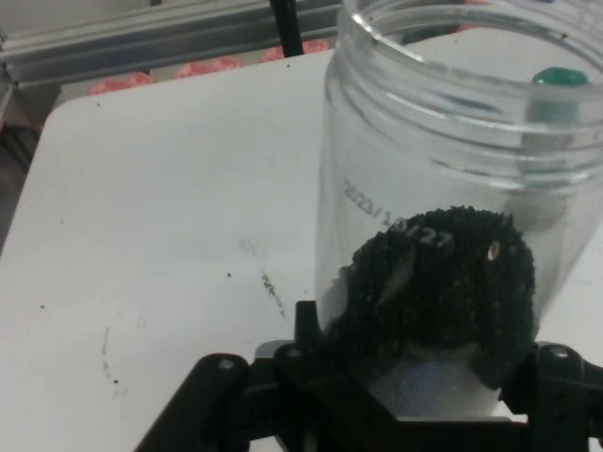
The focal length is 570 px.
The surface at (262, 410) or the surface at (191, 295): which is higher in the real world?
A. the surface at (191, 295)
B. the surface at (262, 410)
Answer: B. the surface at (262, 410)
